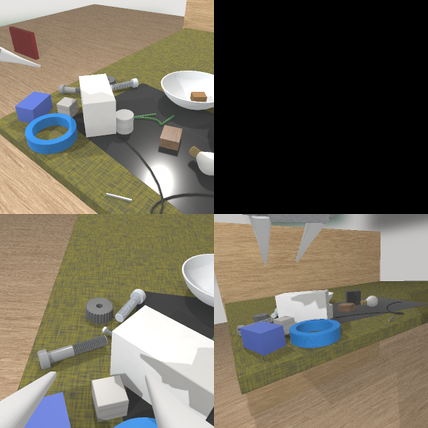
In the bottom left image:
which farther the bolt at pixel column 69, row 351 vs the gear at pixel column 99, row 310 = gear
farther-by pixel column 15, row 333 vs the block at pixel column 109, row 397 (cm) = 133.9
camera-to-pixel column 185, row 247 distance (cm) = 61.7
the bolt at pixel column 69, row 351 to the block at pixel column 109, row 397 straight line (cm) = 9.6
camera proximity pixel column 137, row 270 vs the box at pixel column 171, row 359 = box at pixel column 171, row 359
